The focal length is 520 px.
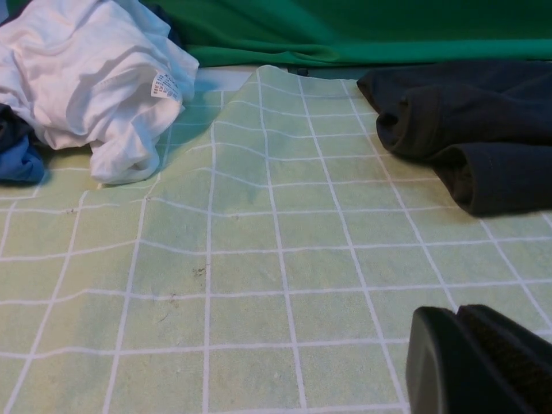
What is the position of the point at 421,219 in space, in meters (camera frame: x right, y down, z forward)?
(0.103, 0.009, 0.375)

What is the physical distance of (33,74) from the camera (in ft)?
1.396

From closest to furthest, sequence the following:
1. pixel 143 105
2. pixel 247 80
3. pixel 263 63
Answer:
pixel 143 105 < pixel 247 80 < pixel 263 63

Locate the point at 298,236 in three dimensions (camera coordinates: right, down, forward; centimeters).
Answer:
(1.5, 2.0, 35.6)

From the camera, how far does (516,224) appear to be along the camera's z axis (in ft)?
1.221

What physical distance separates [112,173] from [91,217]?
5.2 centimetres

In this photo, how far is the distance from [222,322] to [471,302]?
146 millimetres

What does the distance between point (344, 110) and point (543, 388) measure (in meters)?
0.446

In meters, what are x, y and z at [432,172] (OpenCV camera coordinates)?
(0.125, -0.027, 0.425)

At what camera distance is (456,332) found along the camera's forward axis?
0.339 feet

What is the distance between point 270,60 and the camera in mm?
600

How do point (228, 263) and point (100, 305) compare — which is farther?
point (228, 263)

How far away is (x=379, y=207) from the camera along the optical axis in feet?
1.266

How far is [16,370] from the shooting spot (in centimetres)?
26.1

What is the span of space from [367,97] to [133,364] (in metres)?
0.369

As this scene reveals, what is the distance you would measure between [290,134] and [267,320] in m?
0.224

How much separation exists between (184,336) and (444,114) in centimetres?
24.5

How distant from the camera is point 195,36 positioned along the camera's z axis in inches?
23.68

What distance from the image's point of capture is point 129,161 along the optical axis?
1.296 feet

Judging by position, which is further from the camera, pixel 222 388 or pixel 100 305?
pixel 100 305

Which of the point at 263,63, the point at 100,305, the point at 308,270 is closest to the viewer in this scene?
the point at 100,305

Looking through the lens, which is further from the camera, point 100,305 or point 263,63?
point 263,63

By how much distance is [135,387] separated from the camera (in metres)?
0.255
